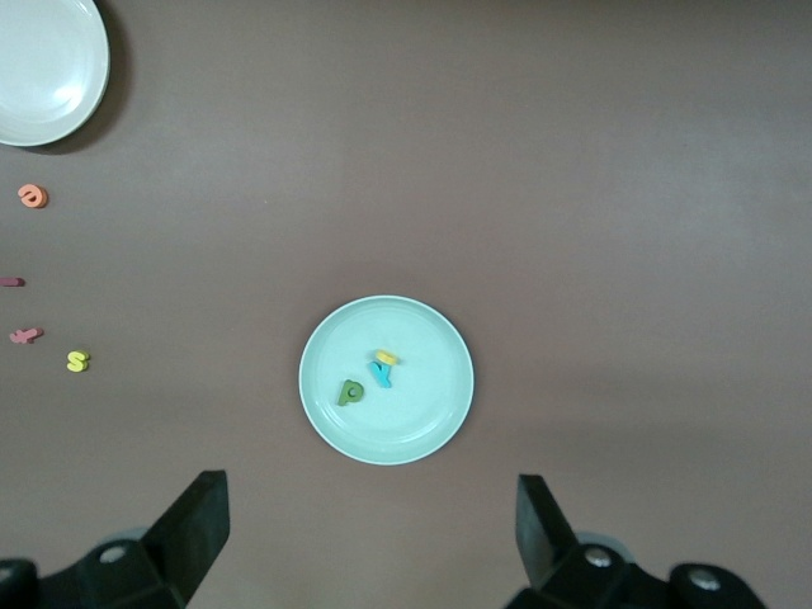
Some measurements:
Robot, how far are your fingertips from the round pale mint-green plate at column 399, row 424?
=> approx. 42.8 centimeters
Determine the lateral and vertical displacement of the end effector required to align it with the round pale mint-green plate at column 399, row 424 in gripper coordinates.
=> right by 0.3 centimeters, then down by 12.8 centimeters
